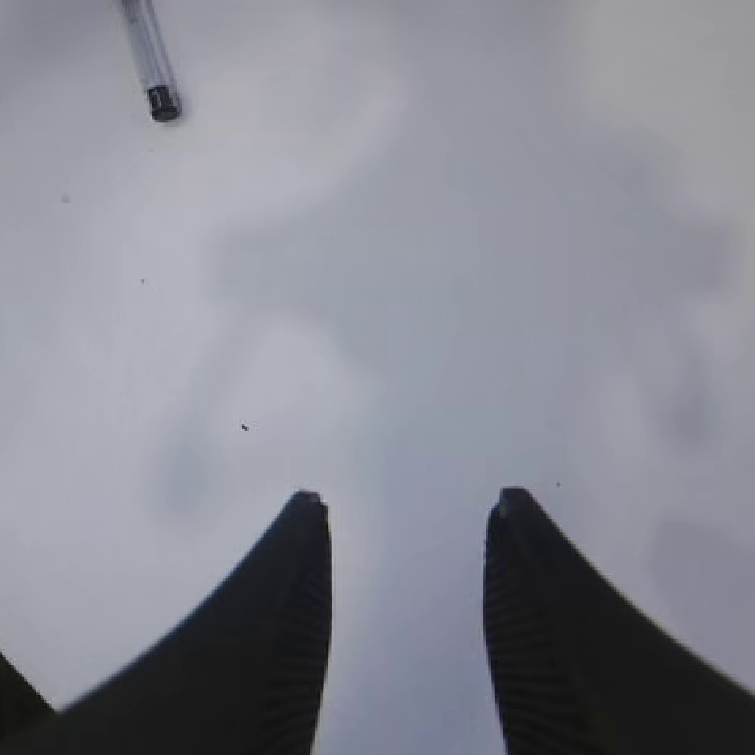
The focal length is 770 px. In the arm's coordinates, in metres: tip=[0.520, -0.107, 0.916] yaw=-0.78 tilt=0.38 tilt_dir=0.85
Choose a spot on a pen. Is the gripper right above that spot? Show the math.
Pen: at (144, 32)
Spot straight below the gripper: (407, 409)
Offset right in the picture ~ -0.085 m
Offset up in the picture ~ 0.121 m
Picture right, in the arm's axes = (cos(yaw), sin(yaw)) = (cos(-0.78), sin(-0.78)) = (0.711, -0.703)
Picture up, in the arm's axes = (-sin(yaw), cos(yaw)) = (0.703, 0.711)
Move = offset right * picture right + offset up * picture up = -0.085 * (0.711, -0.703) + 0.121 * (0.703, 0.711) = (0.025, 0.146) m
New position = tip + move = (0.520, -0.107) + (0.025, 0.146) = (0.545, 0.039) m
Distance to move = sqrt(0.025**2 + 0.146**2) = 0.148 m
Lined up (within 0.02 m)? 0.148 >= 0.02, so no
